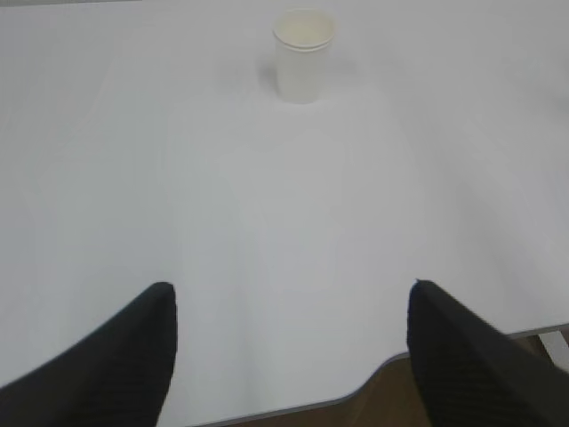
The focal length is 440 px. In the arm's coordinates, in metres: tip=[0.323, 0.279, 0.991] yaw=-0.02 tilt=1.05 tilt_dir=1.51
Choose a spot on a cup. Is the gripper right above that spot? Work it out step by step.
Cup: pixel (303, 55)
Going straight down, the gripper lands: below the picture
Gap right in the picture ≈ 0.026 m
Gap up in the picture ≈ 0.371 m
Picture right, in the arm's axes = (cos(yaw), sin(yaw)) = (cos(-0.02), sin(-0.02)) = (1.000, -0.020)
Picture up, in the arm's axes = (-sin(yaw), cos(yaw)) = (0.020, 1.000)
Move = gap right · picture right + gap up · picture up = 0.026 · (1.000, -0.020) + 0.371 · (0.020, 1.000) = (0.033, 0.370) m
Target = tip + move = (0.323, 0.279) + (0.033, 0.370) = (0.356, 0.649) m
Distance to move = √(0.033² + 0.370²) = 0.371 m
Lined up (within 0.02 m)? 0.371 ≥ 0.02, so no
